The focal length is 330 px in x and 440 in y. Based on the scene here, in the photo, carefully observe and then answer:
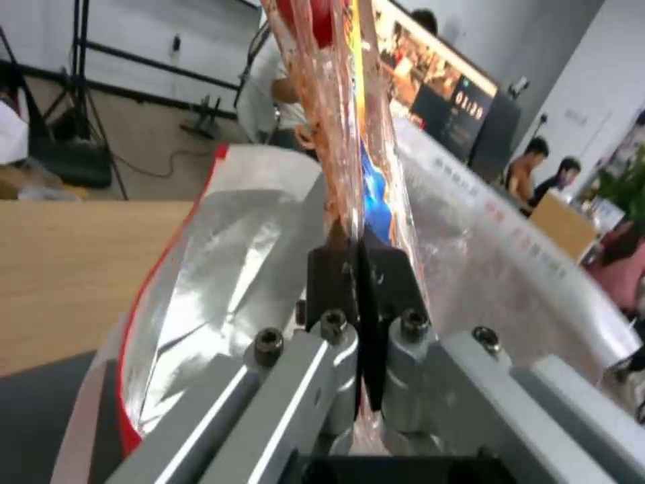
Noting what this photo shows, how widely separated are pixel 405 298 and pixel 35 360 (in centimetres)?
44.4

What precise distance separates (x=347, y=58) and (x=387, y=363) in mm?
94

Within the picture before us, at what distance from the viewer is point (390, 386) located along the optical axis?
0.308ft

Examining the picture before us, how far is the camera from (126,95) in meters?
2.553

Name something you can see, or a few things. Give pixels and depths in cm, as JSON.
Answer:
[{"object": "tray", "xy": [340, 101], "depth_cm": 13.3}]

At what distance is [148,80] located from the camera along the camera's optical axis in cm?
260.6

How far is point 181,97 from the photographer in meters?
2.820

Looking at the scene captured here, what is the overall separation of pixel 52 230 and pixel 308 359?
22.38 inches

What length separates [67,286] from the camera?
438 millimetres

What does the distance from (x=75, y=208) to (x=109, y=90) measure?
95.66 inches

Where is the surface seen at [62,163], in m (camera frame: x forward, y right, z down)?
(1.621, -1.300, -0.305)

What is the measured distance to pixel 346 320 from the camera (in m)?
0.094

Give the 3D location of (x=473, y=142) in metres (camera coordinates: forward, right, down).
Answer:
(1.355, 0.630, -0.320)

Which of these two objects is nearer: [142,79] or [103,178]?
[103,178]

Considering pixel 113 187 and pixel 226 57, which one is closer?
pixel 113 187

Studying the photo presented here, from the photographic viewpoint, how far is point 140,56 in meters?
2.534

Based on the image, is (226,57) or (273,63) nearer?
(273,63)

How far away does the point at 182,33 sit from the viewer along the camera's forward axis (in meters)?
2.628
